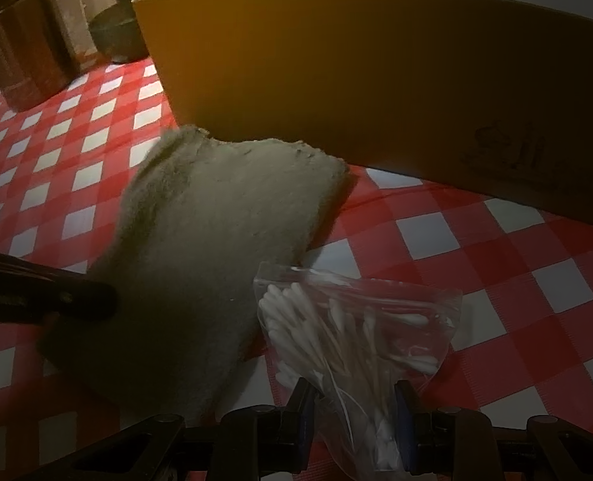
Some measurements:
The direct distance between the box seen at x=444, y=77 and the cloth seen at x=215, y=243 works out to 14.7 centimetres.
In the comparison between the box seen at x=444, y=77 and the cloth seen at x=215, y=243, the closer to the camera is the box.
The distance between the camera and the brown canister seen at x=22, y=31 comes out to 40.4 centimetres.
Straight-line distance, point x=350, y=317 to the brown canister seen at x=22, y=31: 51.3 centimetres.
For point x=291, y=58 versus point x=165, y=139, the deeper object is point x=165, y=139.
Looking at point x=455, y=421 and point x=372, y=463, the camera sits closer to point x=455, y=421.
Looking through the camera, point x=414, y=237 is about 22.7 centimetres away.
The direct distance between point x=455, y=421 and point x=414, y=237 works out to 15.2 centimetres.
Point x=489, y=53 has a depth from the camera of 17.2 centimetres.
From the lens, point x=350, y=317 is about 15.4 centimetres away.
